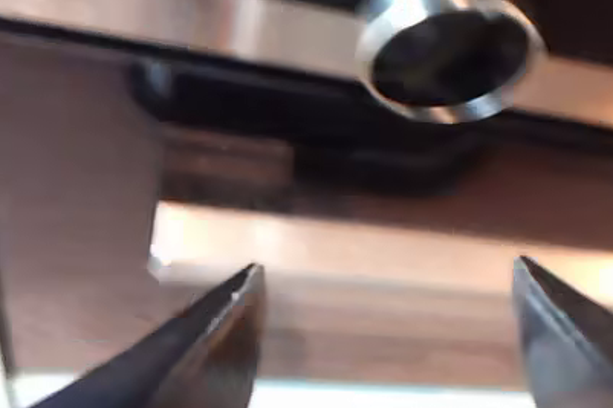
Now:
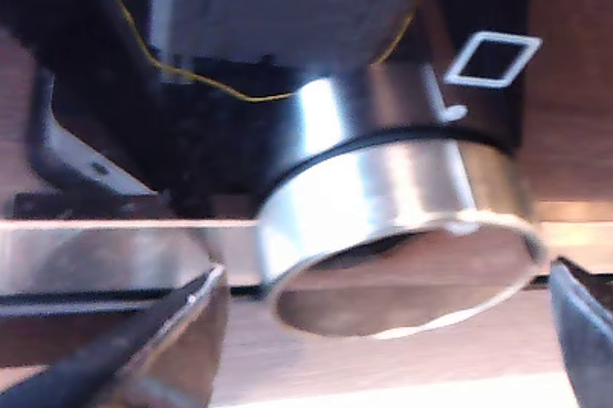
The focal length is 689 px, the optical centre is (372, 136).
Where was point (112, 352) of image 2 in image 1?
on the gripper
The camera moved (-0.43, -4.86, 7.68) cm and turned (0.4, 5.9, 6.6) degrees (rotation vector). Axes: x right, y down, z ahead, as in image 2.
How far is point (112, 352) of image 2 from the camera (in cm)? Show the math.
Same point in image 1: it moves with the camera, so can't triangulate
Depth by eye ≈ 9.6 cm
